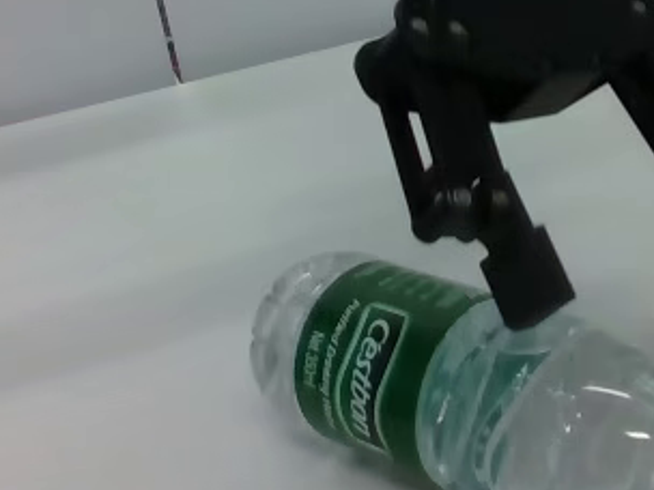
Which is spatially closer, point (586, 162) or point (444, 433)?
point (444, 433)

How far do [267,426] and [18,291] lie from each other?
19.5 cm

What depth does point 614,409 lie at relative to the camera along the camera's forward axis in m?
0.339

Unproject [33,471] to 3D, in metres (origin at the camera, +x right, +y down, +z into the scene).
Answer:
(-0.098, 0.076, 0.462)

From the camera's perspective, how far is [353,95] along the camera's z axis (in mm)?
782

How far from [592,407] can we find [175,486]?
155mm

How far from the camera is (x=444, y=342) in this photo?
1.205ft

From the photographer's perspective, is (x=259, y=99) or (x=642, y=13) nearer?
(x=642, y=13)

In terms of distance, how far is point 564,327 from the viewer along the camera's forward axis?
36.2 centimetres

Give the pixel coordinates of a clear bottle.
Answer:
[498,407]

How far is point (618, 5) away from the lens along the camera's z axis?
12.91 inches

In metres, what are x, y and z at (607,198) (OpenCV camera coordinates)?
(0.126, -0.020, 0.576)

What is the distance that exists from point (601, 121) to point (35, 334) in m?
0.301

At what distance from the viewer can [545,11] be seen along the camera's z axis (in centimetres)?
32.0

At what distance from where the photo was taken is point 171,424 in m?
0.473

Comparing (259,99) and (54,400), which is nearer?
(54,400)

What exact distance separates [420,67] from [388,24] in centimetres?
59.1

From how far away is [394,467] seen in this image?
419 millimetres
